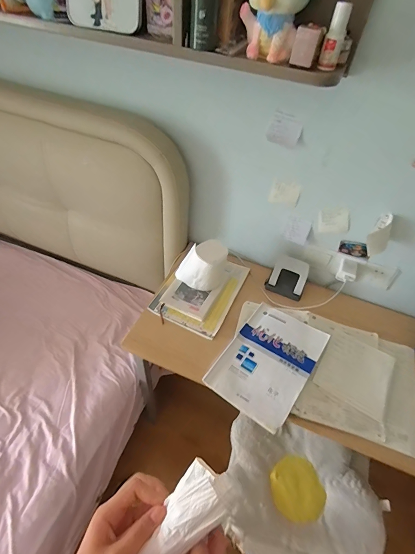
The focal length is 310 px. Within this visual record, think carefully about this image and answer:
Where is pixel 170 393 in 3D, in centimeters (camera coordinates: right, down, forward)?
(-16.8, 52.6, 141.6)

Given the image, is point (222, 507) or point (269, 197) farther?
point (269, 197)

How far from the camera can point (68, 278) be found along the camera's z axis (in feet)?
4.367

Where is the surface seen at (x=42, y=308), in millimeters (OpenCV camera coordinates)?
(-638, 121, 1217)

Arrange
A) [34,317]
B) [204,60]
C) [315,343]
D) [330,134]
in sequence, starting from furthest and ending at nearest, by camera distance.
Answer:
[34,317], [315,343], [330,134], [204,60]

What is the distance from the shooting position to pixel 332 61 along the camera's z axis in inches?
21.26

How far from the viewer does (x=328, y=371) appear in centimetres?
80.6

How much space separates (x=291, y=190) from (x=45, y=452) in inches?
39.56

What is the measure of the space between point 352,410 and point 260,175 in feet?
2.111

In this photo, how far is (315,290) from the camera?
1.022m

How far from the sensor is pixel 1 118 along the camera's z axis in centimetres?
119.4

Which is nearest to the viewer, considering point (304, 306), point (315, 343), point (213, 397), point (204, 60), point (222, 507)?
point (222, 507)

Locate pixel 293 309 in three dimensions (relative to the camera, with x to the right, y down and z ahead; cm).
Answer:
(25.4, 9.6, 92.2)

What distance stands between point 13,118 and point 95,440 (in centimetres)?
117.5

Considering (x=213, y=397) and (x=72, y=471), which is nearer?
(x=72, y=471)

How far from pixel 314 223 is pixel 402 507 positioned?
1.292 m

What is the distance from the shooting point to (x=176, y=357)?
85.8 centimetres

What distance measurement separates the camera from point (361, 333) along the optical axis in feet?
2.965

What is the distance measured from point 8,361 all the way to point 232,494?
39.70 inches

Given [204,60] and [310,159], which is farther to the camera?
[310,159]

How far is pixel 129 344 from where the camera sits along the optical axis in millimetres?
873

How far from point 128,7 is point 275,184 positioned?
1.649 feet

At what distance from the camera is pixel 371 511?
863 mm
